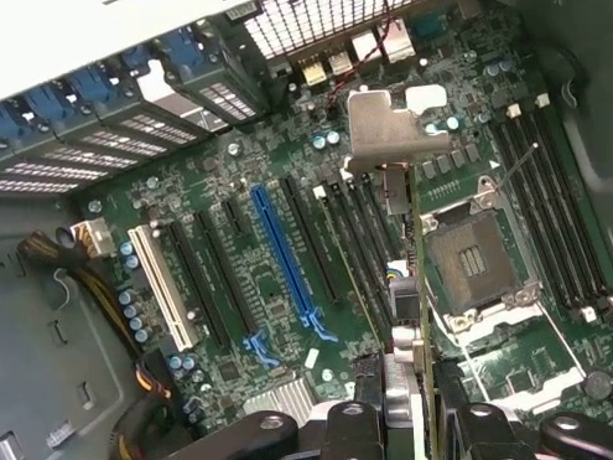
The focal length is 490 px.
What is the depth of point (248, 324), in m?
0.327
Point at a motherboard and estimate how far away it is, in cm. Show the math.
Pixel: (256, 262)
Opposite edges: (136, 336), (584, 195)
Size in pixels = √((584 - 136)² + (336 - 195)²) = 470 px
Real size ≈ 31.7 cm
Distance from the camera = focal length × real size / size in pixels = 490 × 31.7 / 470 = 33.0 cm
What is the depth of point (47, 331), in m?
0.263
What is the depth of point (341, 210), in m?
0.324
